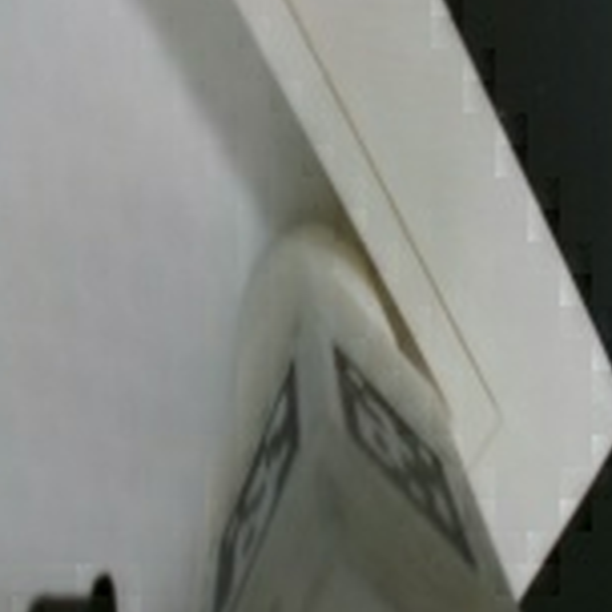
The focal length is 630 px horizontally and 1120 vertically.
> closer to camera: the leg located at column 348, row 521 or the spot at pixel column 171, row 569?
leg located at column 348, row 521
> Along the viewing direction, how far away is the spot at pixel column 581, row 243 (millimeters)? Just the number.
153
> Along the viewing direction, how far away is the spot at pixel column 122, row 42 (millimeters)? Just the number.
135
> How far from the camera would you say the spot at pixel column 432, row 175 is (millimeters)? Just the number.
120
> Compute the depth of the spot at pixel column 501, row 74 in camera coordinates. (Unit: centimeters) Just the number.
14.5
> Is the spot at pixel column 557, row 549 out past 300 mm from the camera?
no
